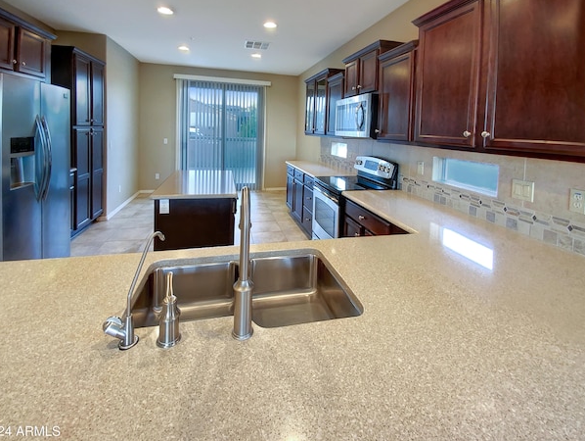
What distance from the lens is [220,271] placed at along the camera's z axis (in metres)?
1.47

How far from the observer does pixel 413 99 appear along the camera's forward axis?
264 centimetres

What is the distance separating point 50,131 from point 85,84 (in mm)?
2105

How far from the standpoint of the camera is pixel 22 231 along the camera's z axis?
2.65 meters

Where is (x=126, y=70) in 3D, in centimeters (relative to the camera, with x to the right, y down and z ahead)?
(-293, -266, 641)

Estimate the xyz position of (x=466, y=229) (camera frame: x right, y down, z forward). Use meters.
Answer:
(0.98, 0.05, 2.05)

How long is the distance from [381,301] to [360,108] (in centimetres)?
277

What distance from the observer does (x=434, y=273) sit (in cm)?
136

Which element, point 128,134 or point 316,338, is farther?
point 128,134

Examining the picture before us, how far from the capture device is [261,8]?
12.8 feet

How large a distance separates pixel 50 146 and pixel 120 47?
3.86 m

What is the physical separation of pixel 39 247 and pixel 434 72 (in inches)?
125

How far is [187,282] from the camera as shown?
1.43 metres

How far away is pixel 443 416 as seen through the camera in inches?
26.0

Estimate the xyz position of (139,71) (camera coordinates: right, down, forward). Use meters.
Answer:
(-3.09, -3.01, 7.31)

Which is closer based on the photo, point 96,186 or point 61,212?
point 61,212

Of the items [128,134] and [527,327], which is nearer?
[527,327]

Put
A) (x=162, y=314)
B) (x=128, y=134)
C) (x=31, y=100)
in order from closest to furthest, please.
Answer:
(x=162, y=314) → (x=31, y=100) → (x=128, y=134)

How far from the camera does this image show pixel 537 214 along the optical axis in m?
1.88

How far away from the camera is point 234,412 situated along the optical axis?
2.15ft

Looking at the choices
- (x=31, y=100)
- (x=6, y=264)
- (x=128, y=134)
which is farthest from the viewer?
(x=128, y=134)

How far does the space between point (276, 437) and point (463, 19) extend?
7.10 feet

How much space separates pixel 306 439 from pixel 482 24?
2.00 metres
